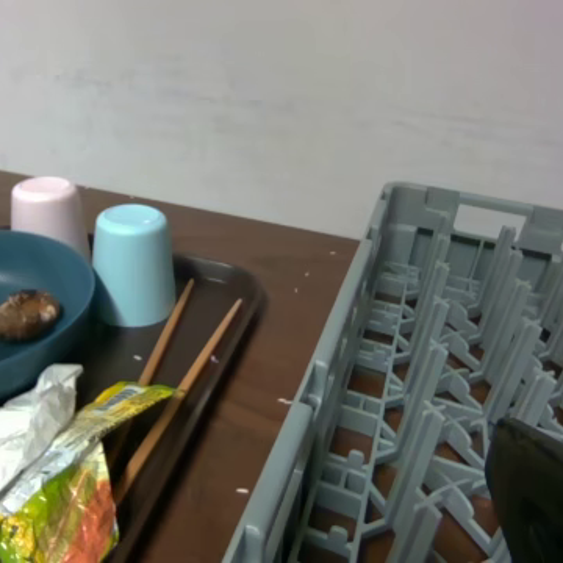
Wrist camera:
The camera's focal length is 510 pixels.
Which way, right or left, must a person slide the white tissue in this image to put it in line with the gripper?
Right.
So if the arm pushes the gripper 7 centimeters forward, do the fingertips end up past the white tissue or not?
No.
